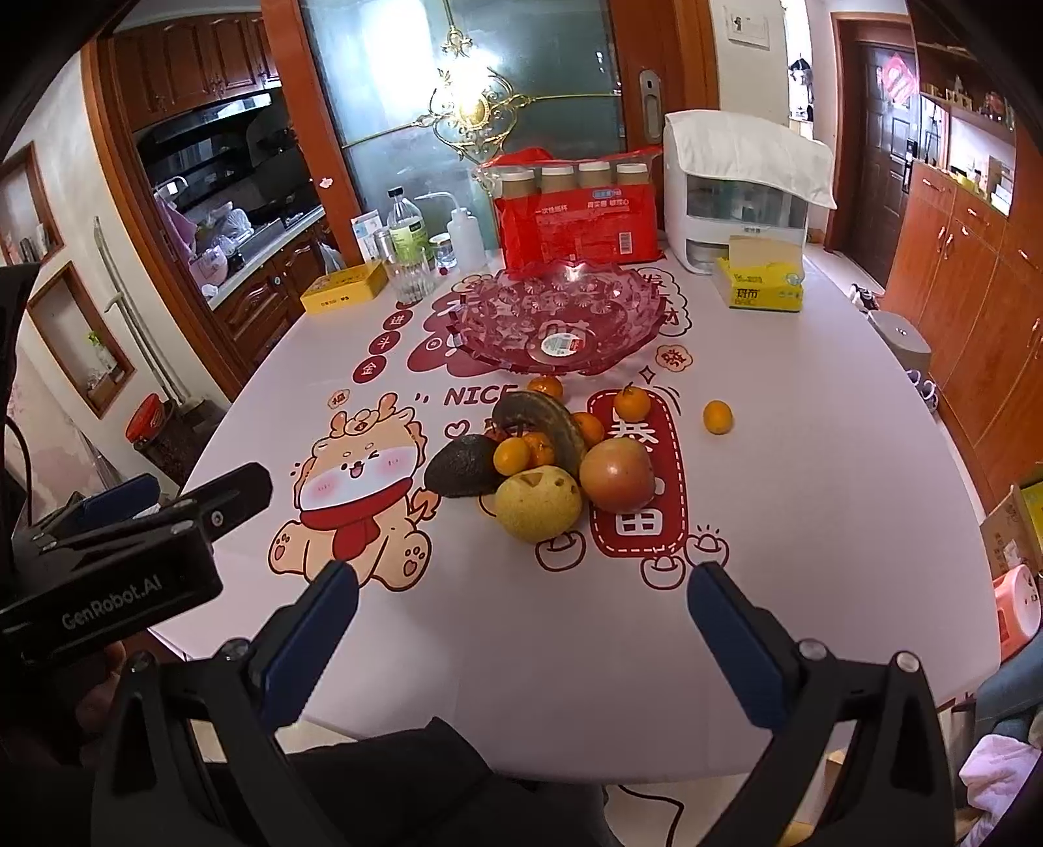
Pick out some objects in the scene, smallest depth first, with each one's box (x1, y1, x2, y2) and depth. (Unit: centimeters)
small orange citrus fruit: [493, 437, 531, 477], 35.6 cm
dark green avocado: [424, 434, 505, 498], 36.9 cm
small orange citrus fruit: [522, 431, 555, 468], 37.2 cm
small orange citrus fruit: [703, 400, 734, 435], 38.1 cm
small orange citrus fruit: [572, 412, 605, 448], 38.7 cm
small orange citrus fruit: [613, 384, 651, 423], 40.4 cm
small orange citrus fruit: [527, 375, 564, 400], 43.5 cm
white countertop appliance: [664, 110, 836, 274], 43.6 cm
yellow box: [715, 258, 803, 312], 48.9 cm
pink glass fruit bowl: [450, 261, 666, 374], 57.0 cm
red plastic package: [480, 147, 662, 270], 59.9 cm
clear drinking glass: [385, 263, 439, 306], 67.1 cm
white pump bottle: [415, 192, 488, 274], 67.3 cm
clear plastic bottle: [387, 186, 430, 265], 68.9 cm
yellow box: [301, 261, 387, 314], 71.2 cm

